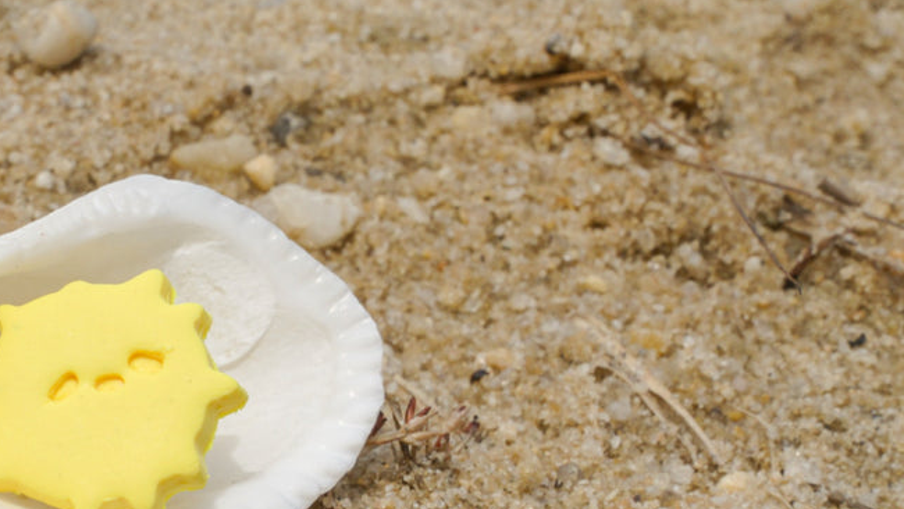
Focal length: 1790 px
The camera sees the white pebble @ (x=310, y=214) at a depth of 18.5 centimeters.
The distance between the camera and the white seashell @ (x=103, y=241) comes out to 16.2 centimeters.
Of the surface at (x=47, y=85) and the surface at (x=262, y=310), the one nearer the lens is the surface at (x=262, y=310).
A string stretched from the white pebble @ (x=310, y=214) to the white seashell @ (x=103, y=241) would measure 3.1 centimeters.
